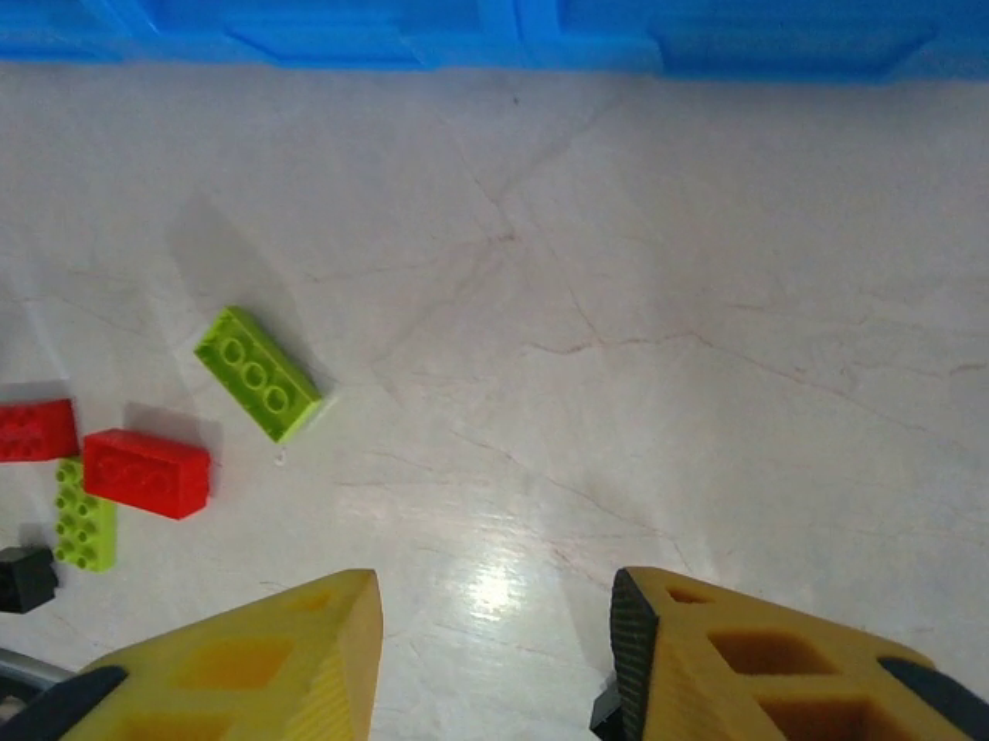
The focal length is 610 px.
### How far in the gripper's pointing direction does the small green brick at (82, 514) lie beyond the fingertips?
The small green brick at (82, 514): 0.196 meters.

### Please say distance from gripper finger tip until the tilted green brick at (258, 372).
About 0.231 meters.

### How far does the TCP still need to travel forward to reach the level of the black square brick at (23, 576)?
0.190 meters from the fingertips.

### Determine the left-right offset of the small green brick at (82, 514) from the fingertips.
Maybe 0.227 meters to the left.

